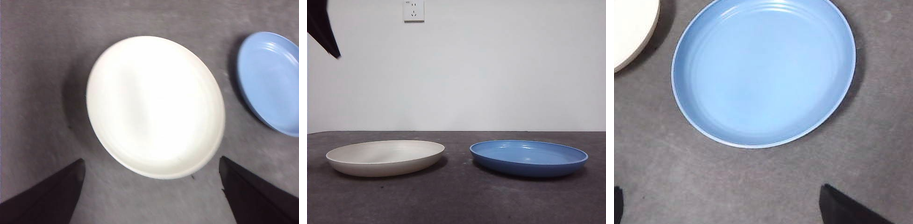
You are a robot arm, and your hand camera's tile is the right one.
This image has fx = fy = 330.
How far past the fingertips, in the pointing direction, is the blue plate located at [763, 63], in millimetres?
Approx. 270 mm.
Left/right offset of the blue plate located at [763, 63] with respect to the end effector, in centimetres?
Around 4.8 cm right.
